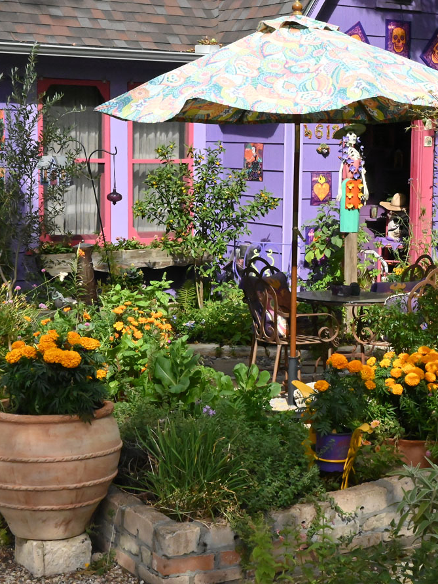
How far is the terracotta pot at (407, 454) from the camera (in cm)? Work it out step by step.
Edges: (387, 442), (425, 444)
Physical size ≈ 20.9 cm
Apparent size = √((425 - 387)² + (444 - 442)²) = 38 px
Focal length ≈ 920 px
Depth = focal length · physical size / apparent size = 920 · 20.9 / 38 = 506.0 cm
